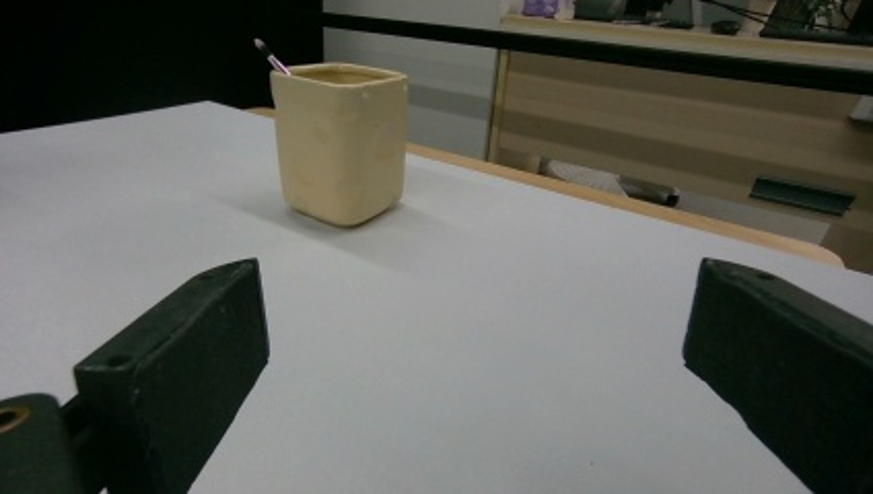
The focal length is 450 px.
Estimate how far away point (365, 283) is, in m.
0.289
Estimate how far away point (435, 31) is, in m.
1.287
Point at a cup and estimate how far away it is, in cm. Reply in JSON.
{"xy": [340, 101], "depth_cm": 29.7}
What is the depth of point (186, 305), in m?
0.071
